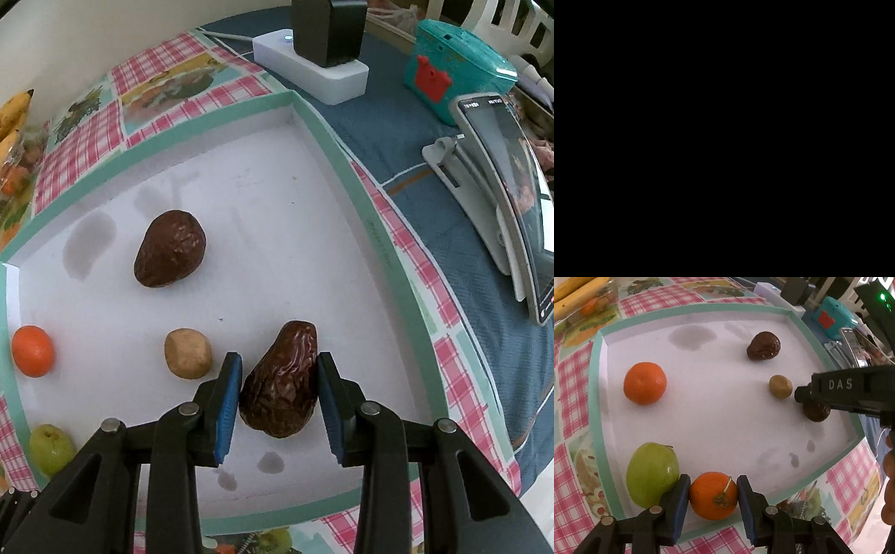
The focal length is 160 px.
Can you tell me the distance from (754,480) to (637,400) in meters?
0.13

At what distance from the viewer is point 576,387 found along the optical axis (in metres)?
0.14

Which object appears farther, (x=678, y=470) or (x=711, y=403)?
(x=711, y=403)

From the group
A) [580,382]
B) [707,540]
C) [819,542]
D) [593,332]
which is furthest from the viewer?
[593,332]

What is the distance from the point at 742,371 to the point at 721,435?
3.12 inches

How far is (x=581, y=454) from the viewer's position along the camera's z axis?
0.11 meters

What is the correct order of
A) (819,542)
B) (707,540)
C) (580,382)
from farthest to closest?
(580,382), (707,540), (819,542)

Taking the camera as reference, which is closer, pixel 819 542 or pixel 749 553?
pixel 819 542

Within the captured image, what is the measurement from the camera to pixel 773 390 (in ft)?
0.56

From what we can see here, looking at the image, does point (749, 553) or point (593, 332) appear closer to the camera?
point (749, 553)

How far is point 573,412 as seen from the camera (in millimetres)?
126

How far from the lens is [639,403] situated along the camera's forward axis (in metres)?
0.13

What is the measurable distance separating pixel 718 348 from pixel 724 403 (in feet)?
0.25

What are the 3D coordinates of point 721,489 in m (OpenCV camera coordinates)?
(-0.001, 0.046, 0.094)

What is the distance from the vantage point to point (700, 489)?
0.10 metres

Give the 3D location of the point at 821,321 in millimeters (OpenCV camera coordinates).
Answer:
(229, -226, 288)

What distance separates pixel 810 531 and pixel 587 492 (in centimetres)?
18.2

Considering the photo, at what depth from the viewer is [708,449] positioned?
0.14 metres

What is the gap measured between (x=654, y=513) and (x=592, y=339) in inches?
9.43

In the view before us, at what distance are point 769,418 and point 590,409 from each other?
17.1 cm

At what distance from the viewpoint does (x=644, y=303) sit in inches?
7.99

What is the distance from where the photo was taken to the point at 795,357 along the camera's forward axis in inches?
8.53

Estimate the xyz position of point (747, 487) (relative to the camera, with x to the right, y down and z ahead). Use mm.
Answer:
(15, 43, 93)
